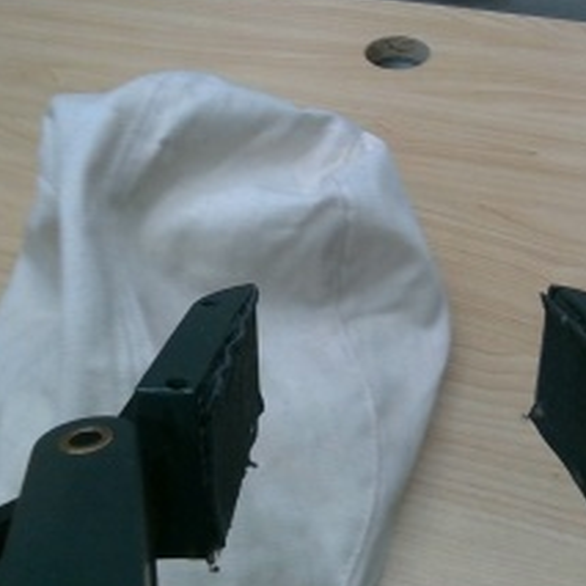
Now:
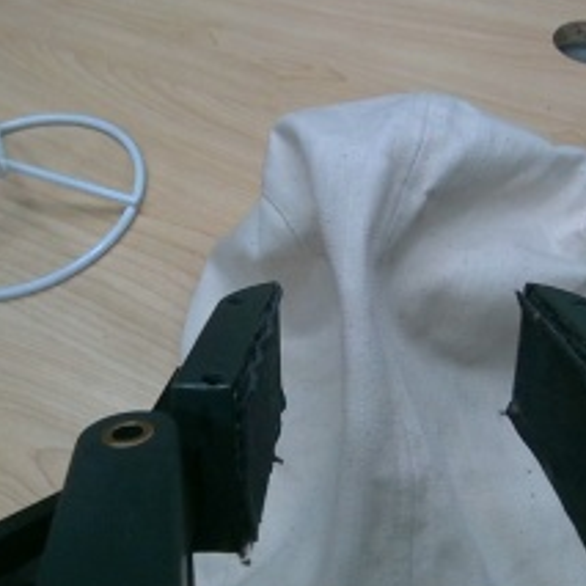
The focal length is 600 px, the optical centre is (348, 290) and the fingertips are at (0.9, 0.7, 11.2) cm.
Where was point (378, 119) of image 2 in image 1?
[117, 86]
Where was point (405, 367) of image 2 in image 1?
[157, 298]
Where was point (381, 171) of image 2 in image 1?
[106, 121]
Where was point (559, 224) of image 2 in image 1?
[314, 174]
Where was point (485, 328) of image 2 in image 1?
[233, 260]
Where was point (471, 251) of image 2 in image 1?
[217, 194]
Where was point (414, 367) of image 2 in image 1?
[169, 300]
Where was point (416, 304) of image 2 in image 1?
[166, 242]
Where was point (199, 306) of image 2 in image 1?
[10, 297]
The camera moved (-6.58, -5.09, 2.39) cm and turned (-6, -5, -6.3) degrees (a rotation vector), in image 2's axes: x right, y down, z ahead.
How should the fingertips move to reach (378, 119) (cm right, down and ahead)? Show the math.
Match in image 1: (117, 86)
Lens distortion: small
Without the rotation = (117, 86) rotated by (6, 5, 6.3) degrees = (194, -2)
Shift in x = 194 - 378 = -184 px
Pixels from centre = 194 - 348 = -154 px
Depth = (focal length × move right - pixels from centre × move ahead) / shift = (600 × (-6.58) - (-154) × 2.39) / (-184) = (-3948 - (-368.06)) / (-184) = -3579.94 / (-184) = 19.5 cm
Right of the camera = (x - centre x) × depth / focal length = (378 - 348) × 19.5 / 600 = 1.0 cm
Down from the camera = (y - centre y) × depth / focal length = (119 - 290) × 19.5 / 600 = -5.6 cm
Offset = (right, down, depth) - fingertips = (1.0, -5.6, 19.5) - (0.9, 0.7, 11.2) = (0.1, -6.3, 8.3) cm
Between the fingers? no
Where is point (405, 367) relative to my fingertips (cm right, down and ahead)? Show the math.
Match in image 1: (157, 298)
Lens distortion: small
Without the rotation = (157, 298) rotated by (6, 5, 6.3) degrees = (216, 218)
Shift in x = 216 - 405 = -189 px
Pixels from centre = 216 - 348 = -132 px
Depth = (focal length × move right - pixels from centre × move ahead) / shift = (600 × (-6.58) - (-132) × 2.39) / (-189) = (-3948 - (-315.48)) / (-189) = -3632.52 / (-189) = 19.2 cm
Right of the camera = (x - centre x) × depth / focal length = (405 - 348) × 19.2 / 600 = 1.8 cm
Down from the camera = (y - centre y) × depth / focal length = (367 - 290) × 19.2 / 600 = 2.5 cm
Offset = (right, down, depth) - fingertips = (1.8, 2.5, 19.2) - (0.9, 0.7, 11.2) = (0.9, 1.8, 8.0) cm
Between the fingers? no
